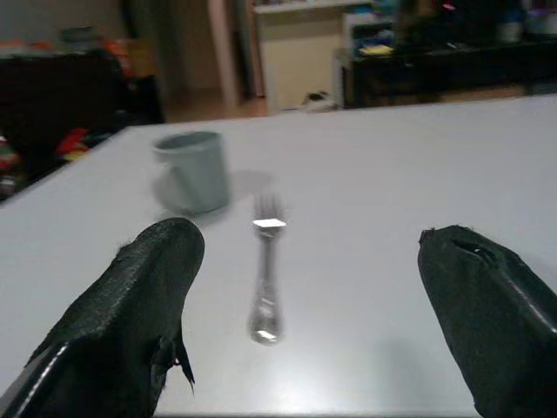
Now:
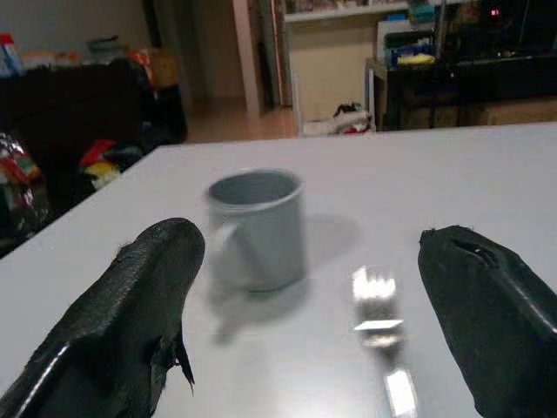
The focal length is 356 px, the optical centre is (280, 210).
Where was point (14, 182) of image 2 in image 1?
out of view
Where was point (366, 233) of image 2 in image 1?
[293, 181]
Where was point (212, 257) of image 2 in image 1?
[162, 189]
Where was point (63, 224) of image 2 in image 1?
[43, 185]
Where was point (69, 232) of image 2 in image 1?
[49, 191]
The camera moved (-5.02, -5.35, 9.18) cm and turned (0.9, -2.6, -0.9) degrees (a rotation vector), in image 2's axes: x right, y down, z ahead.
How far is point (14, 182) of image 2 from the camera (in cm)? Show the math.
Match in image 1: out of view, so can't triangulate
Estimated depth ≈ 121.6 cm
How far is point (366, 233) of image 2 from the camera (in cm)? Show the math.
Match in image 1: (293, 181)
Lens distortion: small
Without the rotation = (293, 181) rotated by (-0.9, 2.6, 0.9) degrees = (310, 187)
Shift in x = 310 - 366 = -56 px
Pixels from centre = 310 - 280 = 30 px
Depth = (focal length * move right - pixels from centre * move ahead) / shift = (356 * (-5.02) - 30 * 9.18) / (-56) = (-1787.12 - 275.4) / (-56) = -2062.52 / (-56) = 36.8 cm
